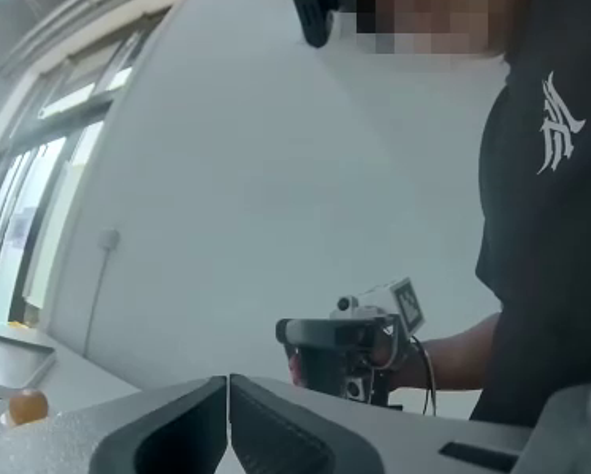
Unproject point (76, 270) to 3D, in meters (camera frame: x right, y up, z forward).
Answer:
(-1.016, -0.147, 0.808)

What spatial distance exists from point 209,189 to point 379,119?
29.28 inches

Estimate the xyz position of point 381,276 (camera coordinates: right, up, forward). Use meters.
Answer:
(0.274, -0.121, 0.778)

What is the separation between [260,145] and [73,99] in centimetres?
318.5

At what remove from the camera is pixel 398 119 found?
0.965 meters

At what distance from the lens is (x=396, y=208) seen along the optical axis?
0.848 meters

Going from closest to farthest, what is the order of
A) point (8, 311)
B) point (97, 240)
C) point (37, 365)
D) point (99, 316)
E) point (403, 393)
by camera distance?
point (37, 365), point (403, 393), point (99, 316), point (97, 240), point (8, 311)

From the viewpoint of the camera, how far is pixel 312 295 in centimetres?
76.7

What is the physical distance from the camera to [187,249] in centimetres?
82.7

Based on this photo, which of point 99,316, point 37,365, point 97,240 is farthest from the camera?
point 97,240

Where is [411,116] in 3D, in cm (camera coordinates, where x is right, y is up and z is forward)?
(49.7, 48.9, 96.8)

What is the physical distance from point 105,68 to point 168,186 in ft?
7.958

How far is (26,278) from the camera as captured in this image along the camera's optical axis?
3.540 ft

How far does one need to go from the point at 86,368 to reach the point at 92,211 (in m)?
0.788

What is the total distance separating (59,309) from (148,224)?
659mm

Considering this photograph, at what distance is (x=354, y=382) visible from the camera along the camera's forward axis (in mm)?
257

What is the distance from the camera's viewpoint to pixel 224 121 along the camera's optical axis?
40.07 inches

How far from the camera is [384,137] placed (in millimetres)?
941

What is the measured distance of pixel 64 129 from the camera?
5.187ft

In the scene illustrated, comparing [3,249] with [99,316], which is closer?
[99,316]

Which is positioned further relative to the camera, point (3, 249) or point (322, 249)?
point (3, 249)

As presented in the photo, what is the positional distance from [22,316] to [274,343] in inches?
80.90

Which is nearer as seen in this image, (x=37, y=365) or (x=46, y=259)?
(x=37, y=365)
